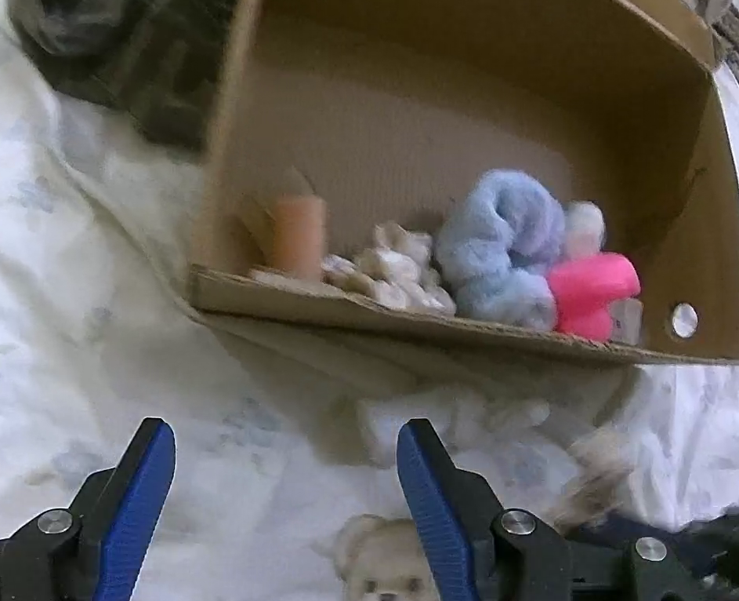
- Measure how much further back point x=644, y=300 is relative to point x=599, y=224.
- 50 millimeters
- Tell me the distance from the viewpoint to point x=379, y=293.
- 194 millimeters
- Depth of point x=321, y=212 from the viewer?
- 204 millimeters
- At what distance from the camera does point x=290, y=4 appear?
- 233 millimeters
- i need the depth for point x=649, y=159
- 294 millimeters
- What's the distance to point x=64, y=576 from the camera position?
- 57 millimeters
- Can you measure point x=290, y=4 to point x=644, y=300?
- 289 millimeters
